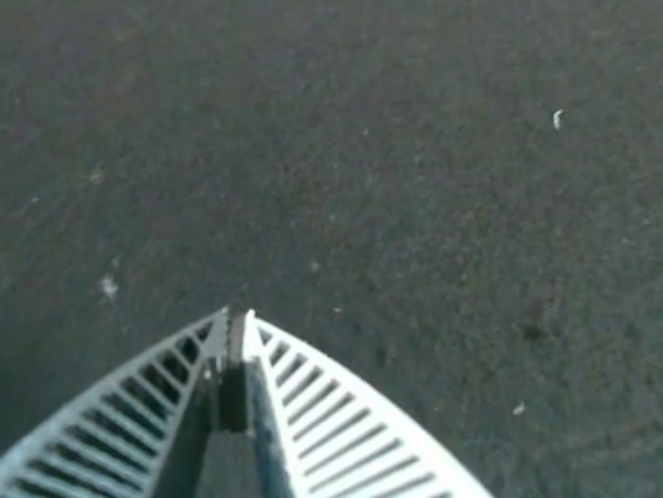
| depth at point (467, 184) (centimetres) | 25.9 |
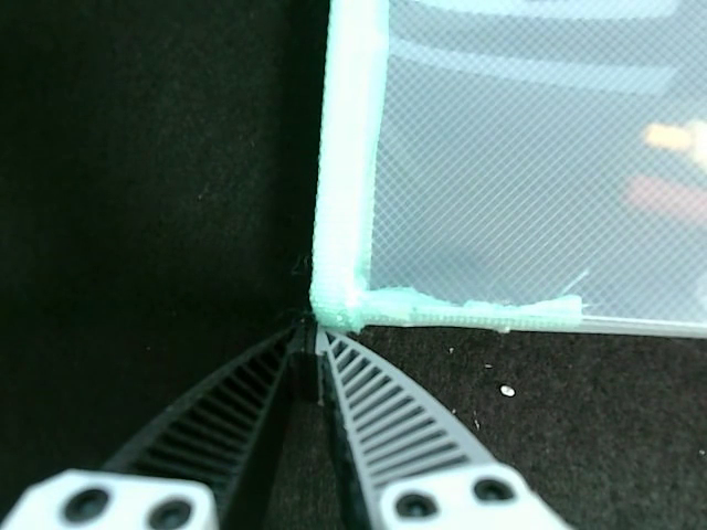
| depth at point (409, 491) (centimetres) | 7.4 |
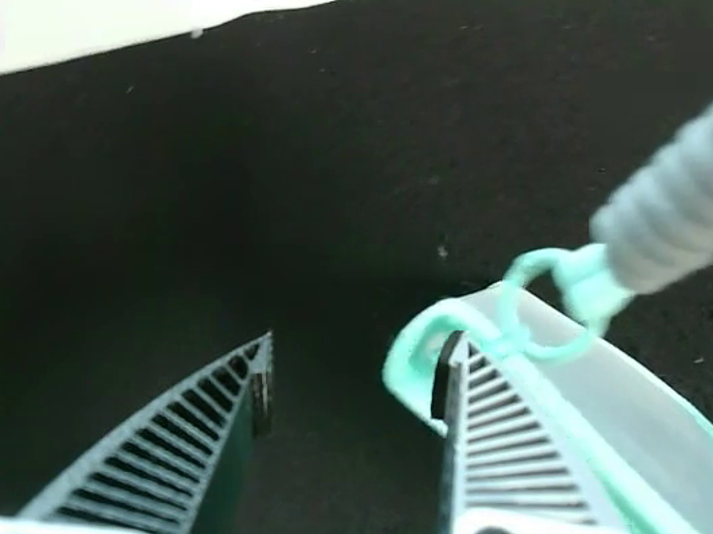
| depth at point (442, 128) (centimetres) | 36.8 |
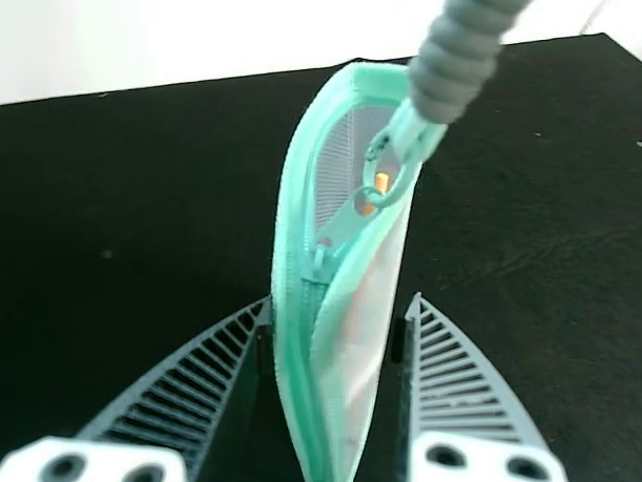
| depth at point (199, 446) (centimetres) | 8.3 |
